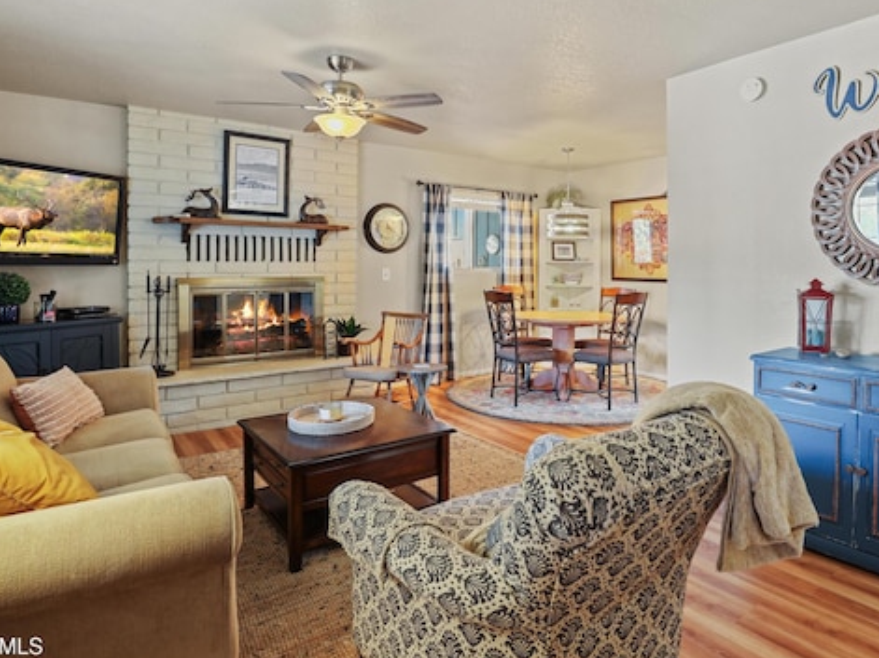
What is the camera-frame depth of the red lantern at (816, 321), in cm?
285.5
